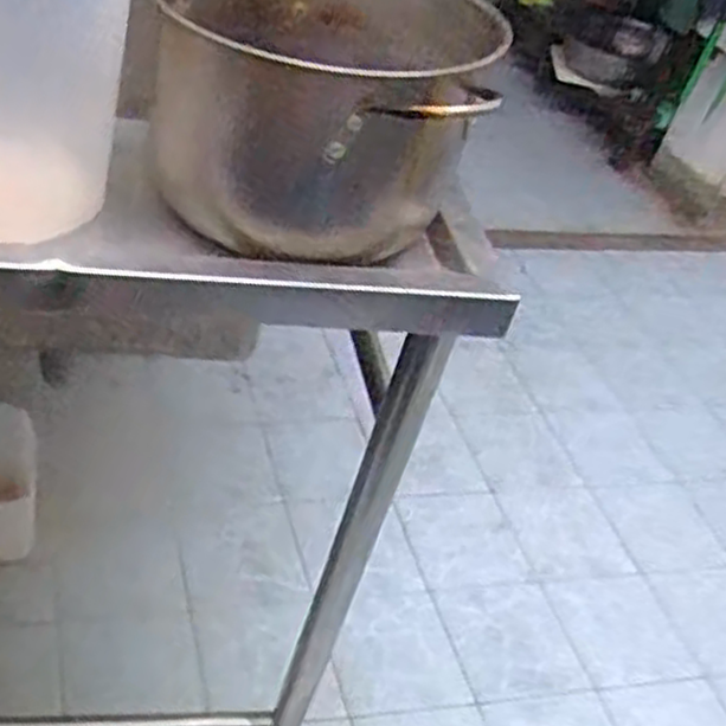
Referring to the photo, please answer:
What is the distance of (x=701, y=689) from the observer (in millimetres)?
1495

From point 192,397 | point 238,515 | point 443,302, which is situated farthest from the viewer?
point 192,397

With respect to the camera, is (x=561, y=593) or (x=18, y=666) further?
(x=561, y=593)

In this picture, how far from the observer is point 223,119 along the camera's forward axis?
2.010 feet

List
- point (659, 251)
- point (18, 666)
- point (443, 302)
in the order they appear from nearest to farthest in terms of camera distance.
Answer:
point (443, 302) < point (18, 666) < point (659, 251)

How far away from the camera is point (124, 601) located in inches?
55.39

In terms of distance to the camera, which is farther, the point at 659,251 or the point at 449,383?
the point at 659,251

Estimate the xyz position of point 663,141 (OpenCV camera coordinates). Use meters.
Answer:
(0.789, -0.594, 2.599)

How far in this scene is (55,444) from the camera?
1532 millimetres

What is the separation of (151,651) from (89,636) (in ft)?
0.32

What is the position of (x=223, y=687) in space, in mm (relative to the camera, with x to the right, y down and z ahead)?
(-206, 471, 1339)

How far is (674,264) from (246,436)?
1.23 meters

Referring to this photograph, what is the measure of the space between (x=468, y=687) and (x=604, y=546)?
41.8cm

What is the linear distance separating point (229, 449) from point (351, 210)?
43.11 inches

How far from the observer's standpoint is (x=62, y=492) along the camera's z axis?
58.73 inches

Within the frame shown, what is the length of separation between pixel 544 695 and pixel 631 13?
196.0 centimetres

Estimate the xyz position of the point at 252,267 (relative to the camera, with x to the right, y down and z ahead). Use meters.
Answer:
(-0.077, -0.067, 0.635)

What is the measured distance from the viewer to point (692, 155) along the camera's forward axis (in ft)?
8.42

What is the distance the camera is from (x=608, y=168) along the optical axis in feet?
9.04

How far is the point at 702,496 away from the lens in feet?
6.13

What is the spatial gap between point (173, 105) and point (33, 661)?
95.1 cm

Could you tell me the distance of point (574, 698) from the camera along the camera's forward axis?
1.44 m
